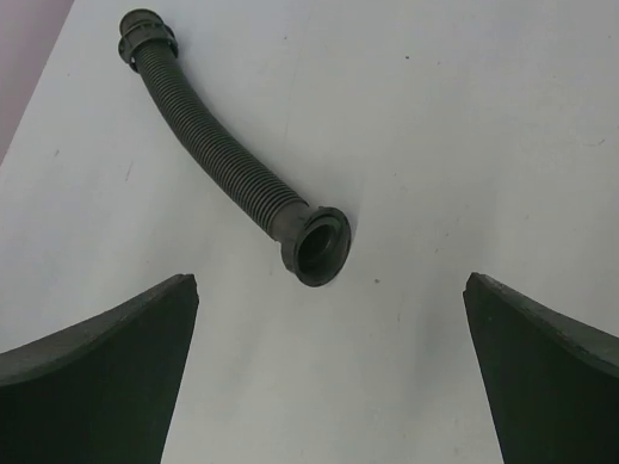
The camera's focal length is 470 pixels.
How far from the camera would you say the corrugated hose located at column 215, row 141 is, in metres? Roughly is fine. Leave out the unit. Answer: 0.47
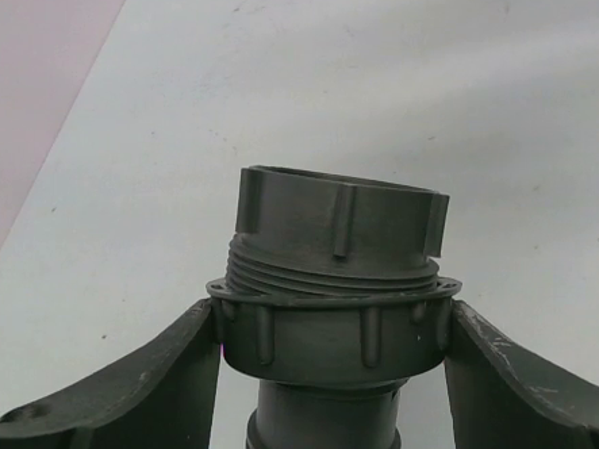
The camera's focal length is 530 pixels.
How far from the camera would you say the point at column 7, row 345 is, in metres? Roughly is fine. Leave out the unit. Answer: 0.49
